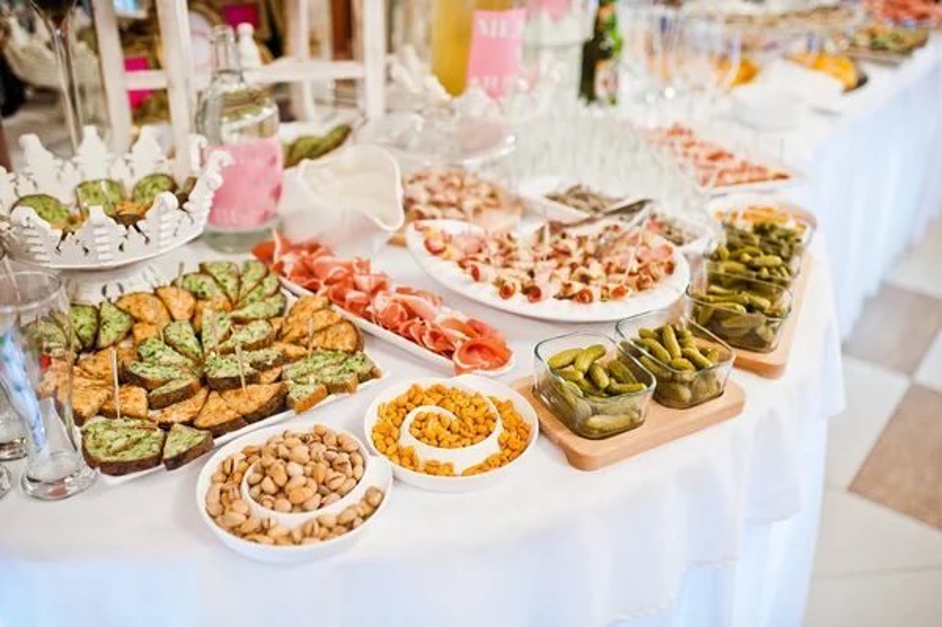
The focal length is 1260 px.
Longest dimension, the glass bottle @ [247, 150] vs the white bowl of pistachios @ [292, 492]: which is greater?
The glass bottle.

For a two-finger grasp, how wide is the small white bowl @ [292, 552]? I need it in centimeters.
Approximately 18 centimetres.

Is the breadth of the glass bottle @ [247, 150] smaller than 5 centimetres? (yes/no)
No.

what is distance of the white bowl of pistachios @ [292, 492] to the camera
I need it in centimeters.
Approximately 117 centimetres.

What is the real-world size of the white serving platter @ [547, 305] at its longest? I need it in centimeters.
Approximately 31 centimetres.

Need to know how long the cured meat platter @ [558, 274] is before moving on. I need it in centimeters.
Approximately 33 centimetres.

